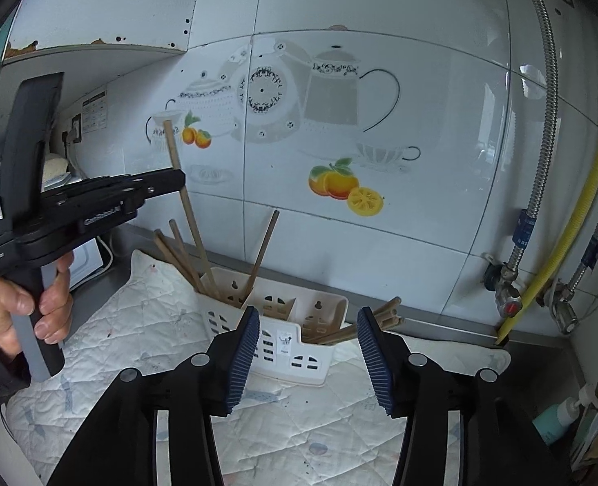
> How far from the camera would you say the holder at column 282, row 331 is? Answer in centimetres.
28.3cm
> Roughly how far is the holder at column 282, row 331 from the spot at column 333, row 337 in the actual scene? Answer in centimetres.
6.0cm
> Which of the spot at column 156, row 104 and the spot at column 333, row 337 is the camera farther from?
the spot at column 156, row 104
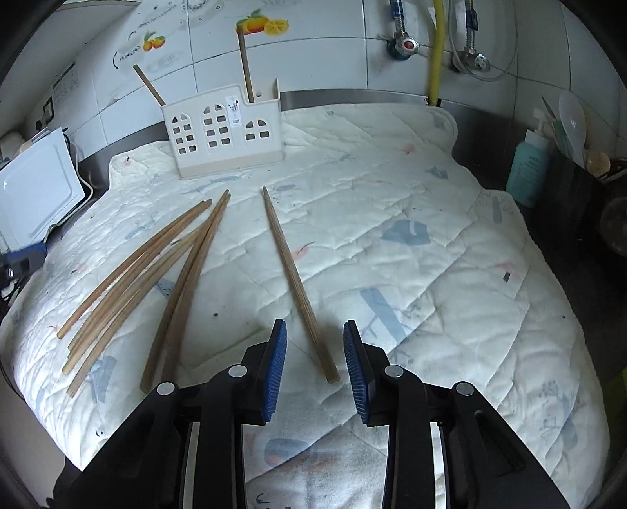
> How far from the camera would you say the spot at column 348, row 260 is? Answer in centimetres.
18.1cm
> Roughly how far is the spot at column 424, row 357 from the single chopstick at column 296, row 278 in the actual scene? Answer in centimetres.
9.9cm
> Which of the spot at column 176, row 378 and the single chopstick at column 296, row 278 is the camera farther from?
the single chopstick at column 296, row 278
